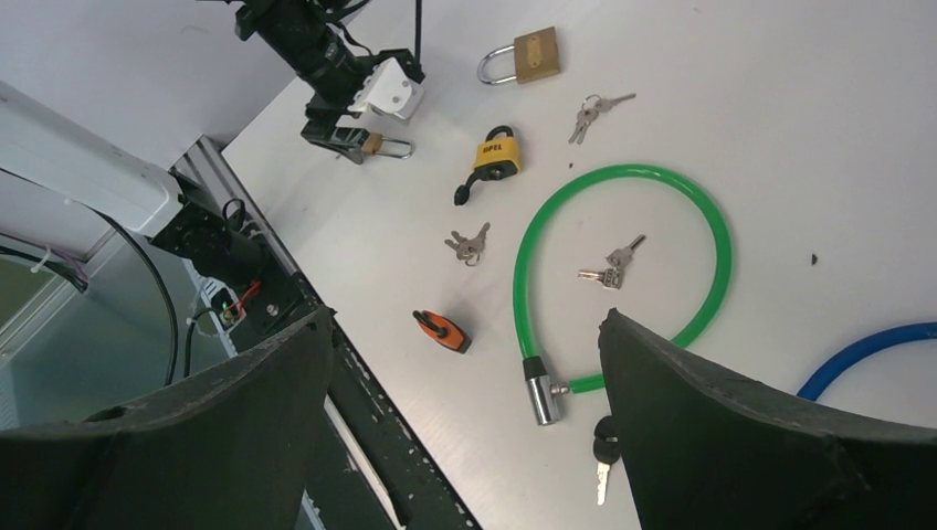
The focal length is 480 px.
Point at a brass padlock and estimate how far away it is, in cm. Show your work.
Location: (535, 49)
Endpoints: (476, 72), (557, 49)
Span in the image = sqrt((557 - 476)^2 + (72 - 49)^2) = 84 px
Real span: about 10.4 cm
Distance = focal length * real span / span in the image = 480 * 10.4 / 84 = 59.4 cm
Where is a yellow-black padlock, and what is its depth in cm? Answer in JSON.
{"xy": [498, 151], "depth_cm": 50.6}
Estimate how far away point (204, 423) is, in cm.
7.5
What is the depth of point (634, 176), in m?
0.465
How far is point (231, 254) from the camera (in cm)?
55.2
